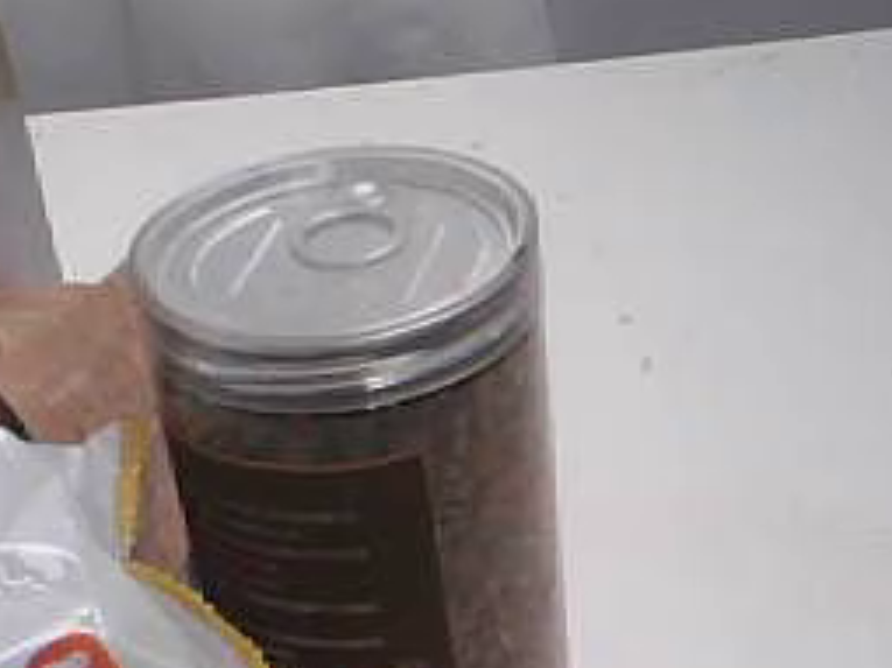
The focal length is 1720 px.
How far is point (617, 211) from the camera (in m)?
0.61
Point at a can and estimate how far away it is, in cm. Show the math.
Location: (355, 410)
Edges: (176, 467), (546, 442)
Size in pixels = sqrt((546 - 176)**2 + (467 - 442)**2) = 371 px
Physical size ~ 6.4 cm
Distance = focal length * physical size / size in pixels = 1720 * 6.4 / 371 = 29.7 cm
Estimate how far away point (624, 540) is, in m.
0.45
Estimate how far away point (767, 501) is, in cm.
45.9
